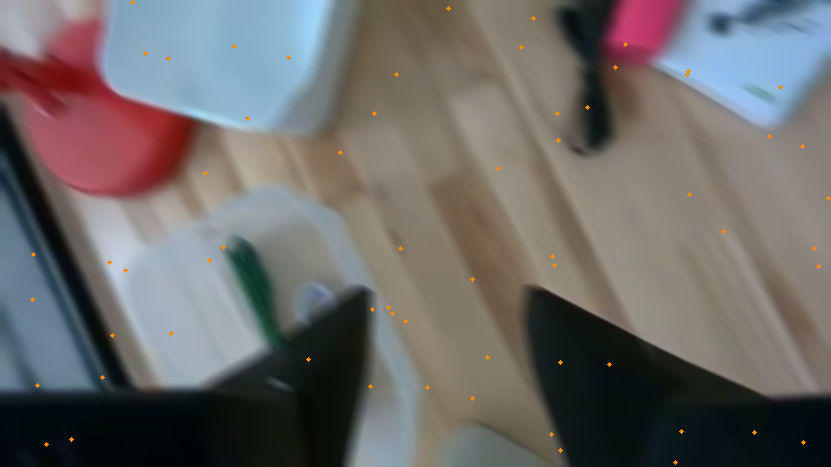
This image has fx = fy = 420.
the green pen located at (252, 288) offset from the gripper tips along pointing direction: 0.21 metres
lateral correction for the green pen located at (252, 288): left
